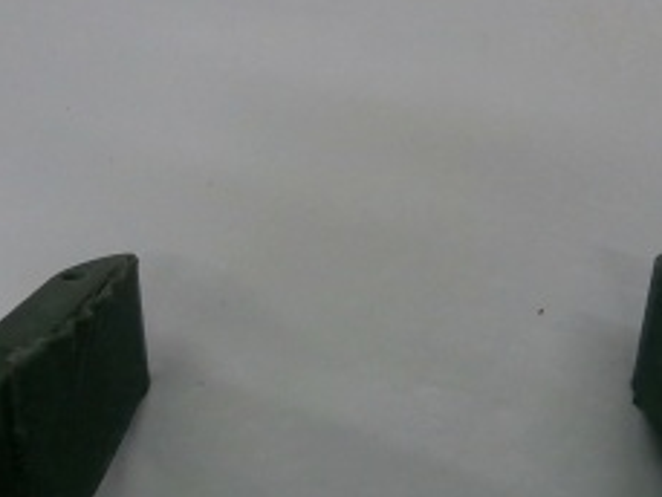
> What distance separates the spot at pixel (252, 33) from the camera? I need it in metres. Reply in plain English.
The camera is 0.15 metres from the spot at pixel (252, 33).
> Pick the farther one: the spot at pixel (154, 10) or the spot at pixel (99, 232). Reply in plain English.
That's the spot at pixel (154, 10).
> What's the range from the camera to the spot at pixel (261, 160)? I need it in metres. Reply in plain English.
0.14 metres from the camera.
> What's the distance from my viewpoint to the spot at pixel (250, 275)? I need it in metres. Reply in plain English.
Somewhere near 0.13 metres.
